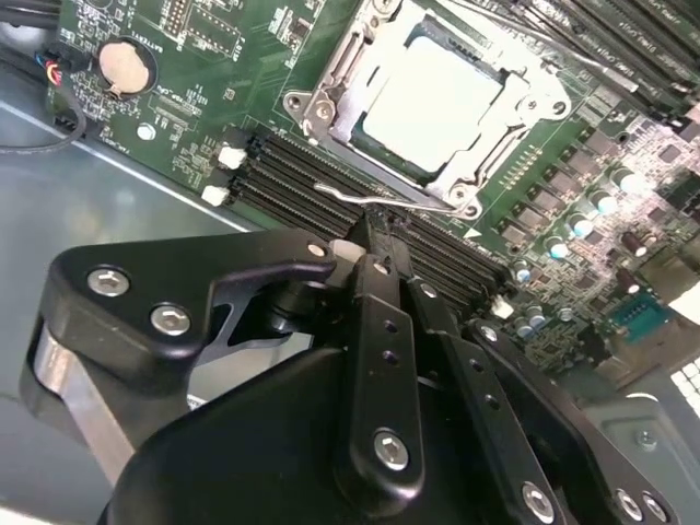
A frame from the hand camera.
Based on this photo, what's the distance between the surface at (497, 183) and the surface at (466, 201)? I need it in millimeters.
16

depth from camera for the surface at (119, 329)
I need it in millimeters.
64

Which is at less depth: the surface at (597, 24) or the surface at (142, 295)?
surface at (142, 295)

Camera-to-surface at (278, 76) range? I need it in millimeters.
177

